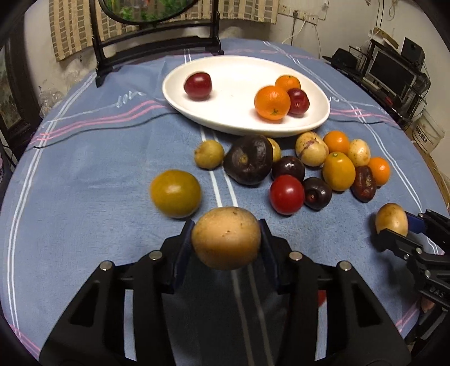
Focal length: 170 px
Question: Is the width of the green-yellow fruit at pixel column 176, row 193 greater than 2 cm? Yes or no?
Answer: Yes

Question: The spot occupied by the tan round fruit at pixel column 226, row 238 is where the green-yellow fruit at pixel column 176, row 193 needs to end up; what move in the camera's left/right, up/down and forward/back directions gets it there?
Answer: 3.5 cm to the right, 2.3 cm down, 2.6 cm back

